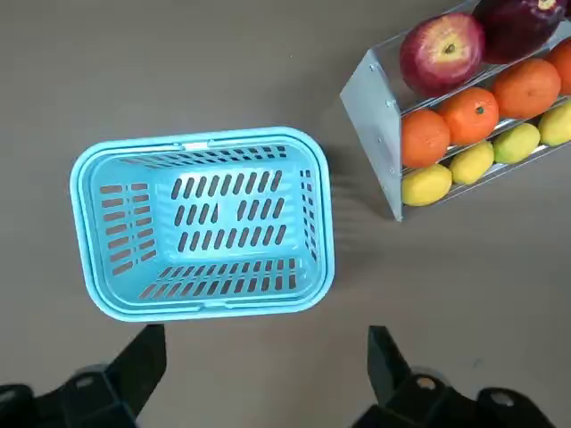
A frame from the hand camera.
I need to line up with the basket at pixel column 200, row 308. How far sideways? left: 0.110 m
Ignoring left-right and up-down, how far ahead of the fingers along the approach axis is the basket at pixel column 200, row 308? 0.283 m
